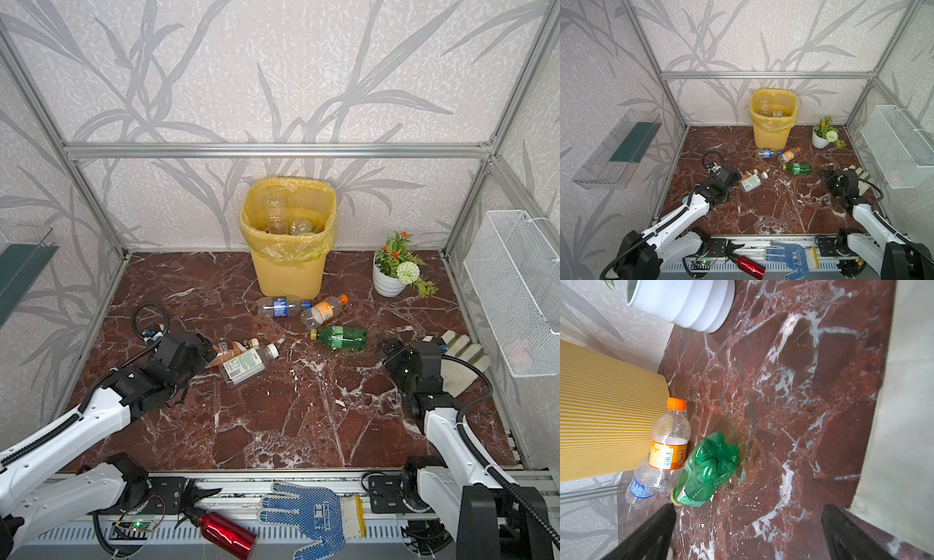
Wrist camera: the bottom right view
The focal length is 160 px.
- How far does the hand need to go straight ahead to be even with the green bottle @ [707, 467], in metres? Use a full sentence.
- In the pointing direction, the distance still to close between the jaws and the green bottle @ [707, 467] is 0.069 m.
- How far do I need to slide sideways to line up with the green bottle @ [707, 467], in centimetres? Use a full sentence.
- The left/right displacement of the green bottle @ [707, 467] relative to the tool tip is 4.0 cm left.
